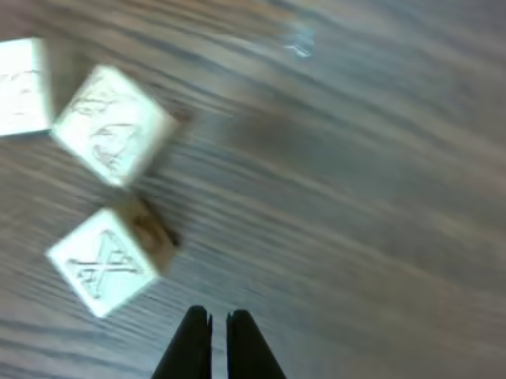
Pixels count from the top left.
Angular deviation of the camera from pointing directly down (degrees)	10 deg
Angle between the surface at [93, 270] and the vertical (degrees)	89 deg
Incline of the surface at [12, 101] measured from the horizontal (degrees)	1 deg
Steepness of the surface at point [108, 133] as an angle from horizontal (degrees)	2 deg
